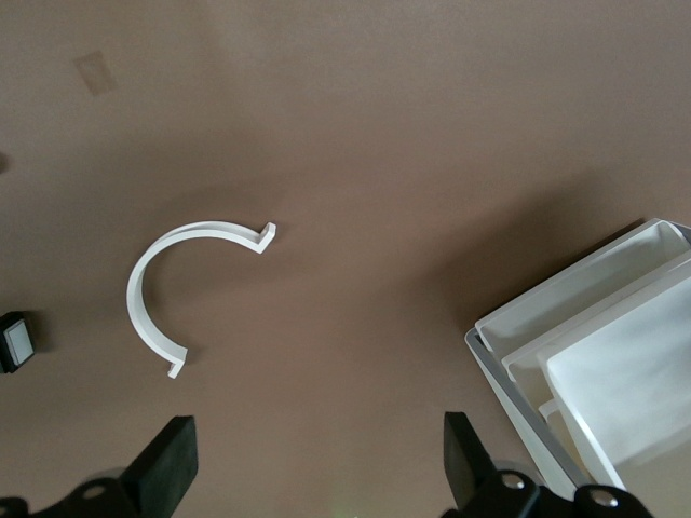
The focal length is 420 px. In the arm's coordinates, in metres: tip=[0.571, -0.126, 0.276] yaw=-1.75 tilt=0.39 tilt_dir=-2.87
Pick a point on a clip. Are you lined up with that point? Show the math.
Clip: pixel (136, 295)
Where the gripper would land: (288, 210)
Offset right in the image ≈ -0.156 m
Offset up in the image ≈ -0.072 m
Image right, in the arm's axes = (cos(yaw), sin(yaw)) = (cos(-1.75), sin(-1.75)) = (-0.178, -0.984)
Image up, in the arm's axes = (-sin(yaw), cos(yaw)) = (0.984, -0.178)
Move = offset right × image right + offset up × image up = -0.156 × (-0.178, -0.984) + (-0.072) × (0.984, -0.178) = (-0.043, 0.166) m
Target = tip + move = (0.571, -0.126) + (-0.043, 0.166) = (0.528, 0.040) m
Length of the move = √((-0.043)² + 0.166²) = 0.171 m
Lined up (within 0.02 m)? 0.171 ≥ 0.02, so no
